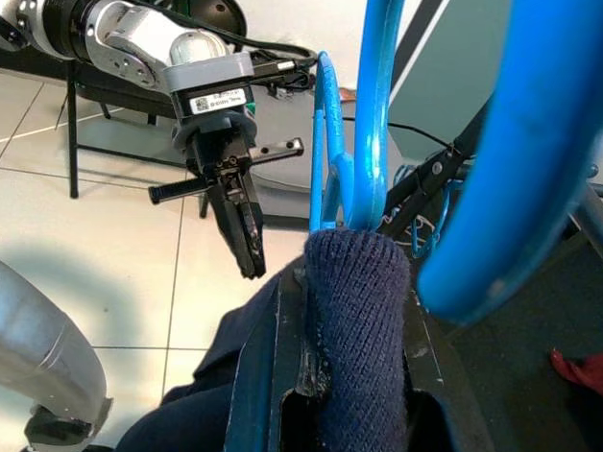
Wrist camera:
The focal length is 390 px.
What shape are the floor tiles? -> Flat and rectangular
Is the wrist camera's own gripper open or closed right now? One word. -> Closed
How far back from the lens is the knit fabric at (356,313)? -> 6.6cm.
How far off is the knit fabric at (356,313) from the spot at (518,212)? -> About 3.1cm apart.
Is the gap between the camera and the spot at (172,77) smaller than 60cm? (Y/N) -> Y
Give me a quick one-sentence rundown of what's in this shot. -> A gripper holds dark blue knit fabric near some bright blue curved tubing, with another robot arm and its black gripper over a light tiled floor.
